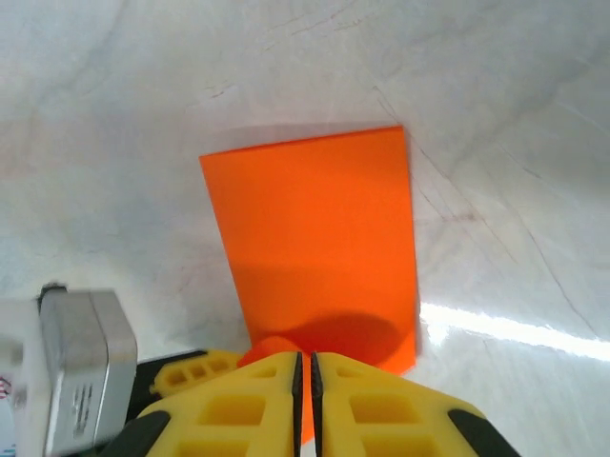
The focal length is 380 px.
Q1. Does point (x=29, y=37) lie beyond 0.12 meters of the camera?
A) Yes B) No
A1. A

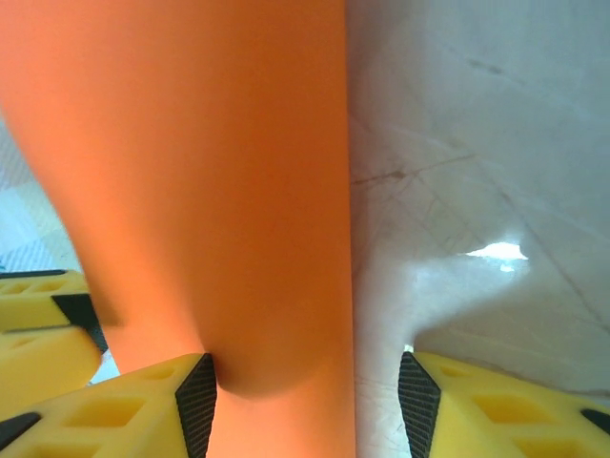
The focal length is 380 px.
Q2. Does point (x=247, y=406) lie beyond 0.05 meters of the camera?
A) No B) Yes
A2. B

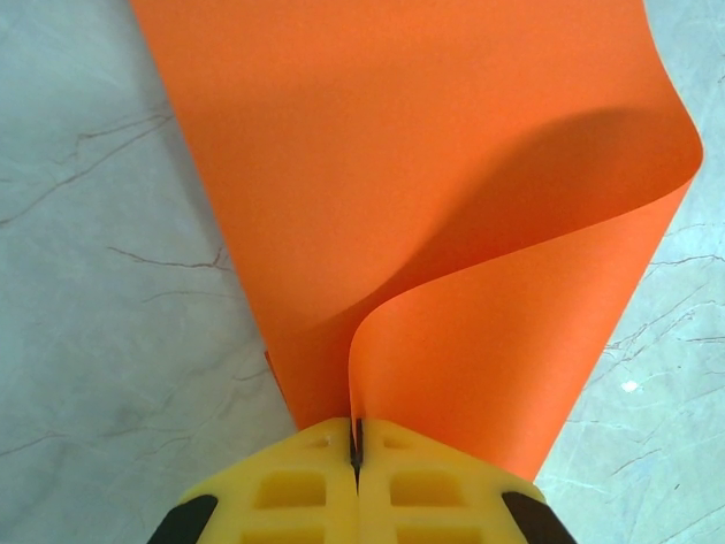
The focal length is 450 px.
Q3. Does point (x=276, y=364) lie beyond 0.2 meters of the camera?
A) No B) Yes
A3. A

